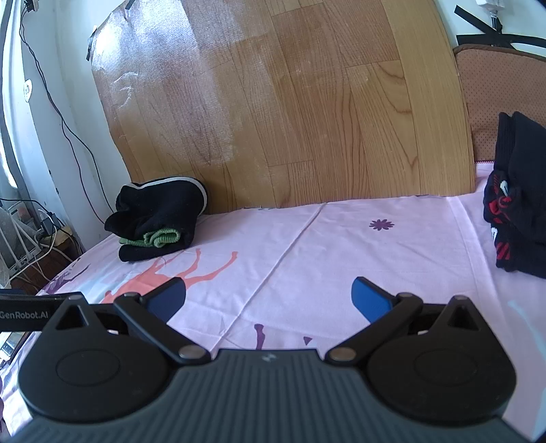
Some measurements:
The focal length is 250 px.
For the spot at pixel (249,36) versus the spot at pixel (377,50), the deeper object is the spot at pixel (249,36).
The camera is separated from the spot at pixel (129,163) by 60.4 cm.
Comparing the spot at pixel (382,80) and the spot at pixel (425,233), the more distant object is the spot at pixel (382,80).
